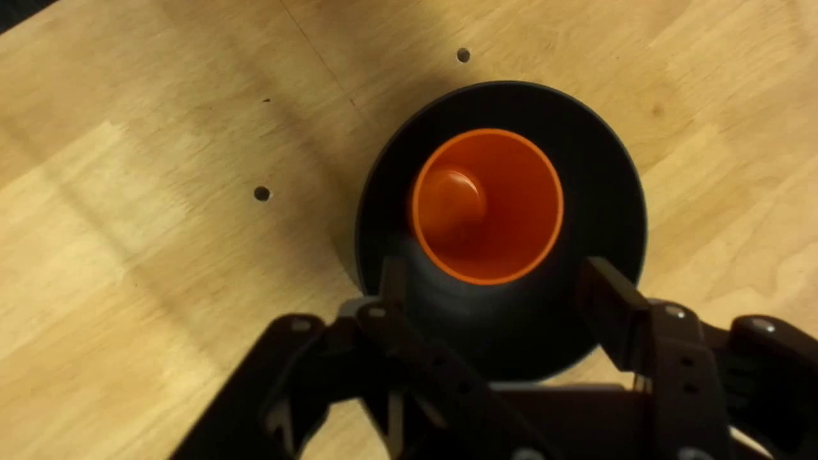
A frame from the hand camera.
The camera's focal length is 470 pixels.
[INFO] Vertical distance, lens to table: 0.301 metres
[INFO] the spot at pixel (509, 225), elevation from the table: 0.040 metres
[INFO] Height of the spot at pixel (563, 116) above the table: 0.044 metres
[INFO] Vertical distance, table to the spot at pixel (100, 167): 0.000 metres
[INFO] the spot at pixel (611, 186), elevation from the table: 0.041 metres
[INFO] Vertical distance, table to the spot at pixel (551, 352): 0.052 metres
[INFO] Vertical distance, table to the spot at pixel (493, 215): 0.022 metres
